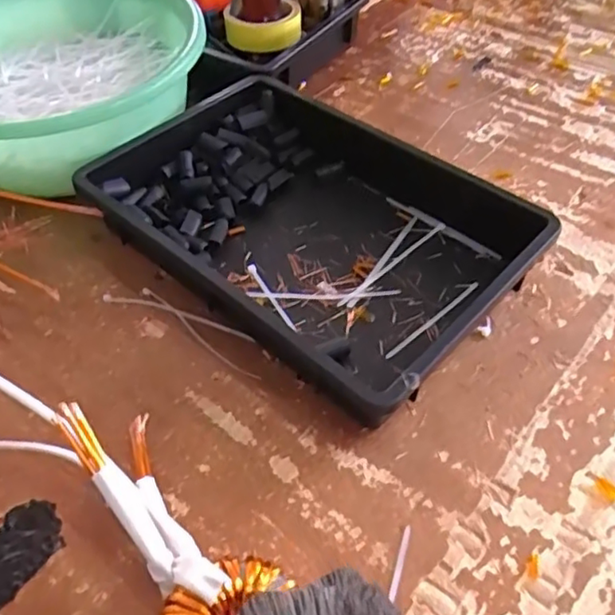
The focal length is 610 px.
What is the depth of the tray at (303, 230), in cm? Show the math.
Endpoints: (186, 111), (474, 331)
Actual size ~ 33.3 cm
Apparent size = sqrt((474 - 186)**2 + (331 - 111)**2) = 362 px
Distance = focal length * actual size / apparent size = 610 * 33.3 / 362 = 56.1 cm
